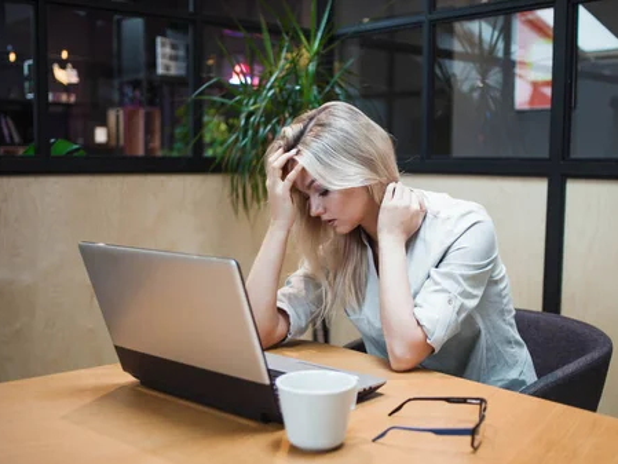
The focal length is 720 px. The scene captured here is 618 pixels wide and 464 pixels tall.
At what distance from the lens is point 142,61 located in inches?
232

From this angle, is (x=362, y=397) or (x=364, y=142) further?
(x=364, y=142)

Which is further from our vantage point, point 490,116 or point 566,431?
point 490,116

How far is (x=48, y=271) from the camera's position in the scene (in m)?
2.88

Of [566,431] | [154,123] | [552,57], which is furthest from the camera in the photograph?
[154,123]

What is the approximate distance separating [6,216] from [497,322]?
1951 mm

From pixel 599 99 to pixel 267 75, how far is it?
7.68 ft

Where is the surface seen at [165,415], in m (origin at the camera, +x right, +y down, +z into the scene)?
(-0.22, 0.28, 1.12)

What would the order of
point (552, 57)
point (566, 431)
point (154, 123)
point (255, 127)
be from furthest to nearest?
point (154, 123) > point (255, 127) > point (552, 57) > point (566, 431)

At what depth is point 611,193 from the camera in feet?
8.22

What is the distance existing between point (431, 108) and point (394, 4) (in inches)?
29.0

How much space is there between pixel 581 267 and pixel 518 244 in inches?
10.7

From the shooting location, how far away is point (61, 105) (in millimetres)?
5142

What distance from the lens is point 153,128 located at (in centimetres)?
401

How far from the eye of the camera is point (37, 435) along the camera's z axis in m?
1.04

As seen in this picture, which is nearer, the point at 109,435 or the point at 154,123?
the point at 109,435

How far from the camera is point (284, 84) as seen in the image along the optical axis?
122 inches

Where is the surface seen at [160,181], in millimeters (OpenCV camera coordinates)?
(-646, -222, 3171)

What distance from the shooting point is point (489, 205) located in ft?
9.48

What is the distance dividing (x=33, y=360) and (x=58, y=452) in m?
2.04

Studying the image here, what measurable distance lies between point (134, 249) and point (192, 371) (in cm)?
21

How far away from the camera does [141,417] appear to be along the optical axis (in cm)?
111

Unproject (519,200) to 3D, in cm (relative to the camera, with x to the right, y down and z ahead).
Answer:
(82, -12, 278)
